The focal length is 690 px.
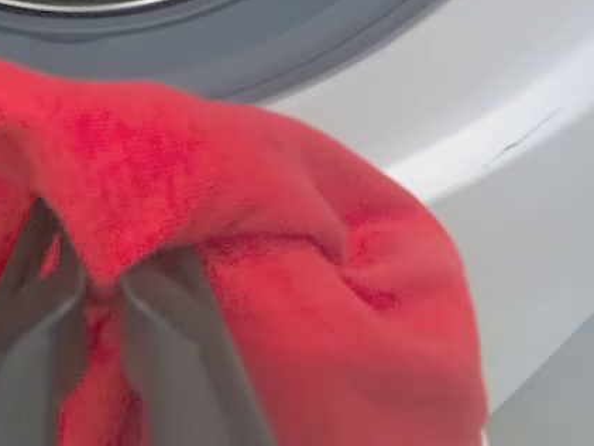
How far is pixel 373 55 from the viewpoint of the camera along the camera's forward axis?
29.2cm

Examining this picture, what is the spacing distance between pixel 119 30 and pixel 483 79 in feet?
0.527

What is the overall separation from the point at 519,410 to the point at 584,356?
9.5 cm

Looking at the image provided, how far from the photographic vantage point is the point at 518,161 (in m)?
0.325

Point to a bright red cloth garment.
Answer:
(260,250)

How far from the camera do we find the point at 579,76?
1.014 ft

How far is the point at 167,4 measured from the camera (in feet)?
1.083

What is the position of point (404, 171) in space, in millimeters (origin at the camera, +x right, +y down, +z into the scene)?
(47, -24, 338)

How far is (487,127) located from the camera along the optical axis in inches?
12.83

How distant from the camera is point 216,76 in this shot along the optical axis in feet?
0.920

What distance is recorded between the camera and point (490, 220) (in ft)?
1.170

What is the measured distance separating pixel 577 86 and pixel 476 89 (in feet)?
0.123

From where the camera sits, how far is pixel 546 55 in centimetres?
30.8

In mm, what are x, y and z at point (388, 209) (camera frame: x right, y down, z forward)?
(15, -3, 128)
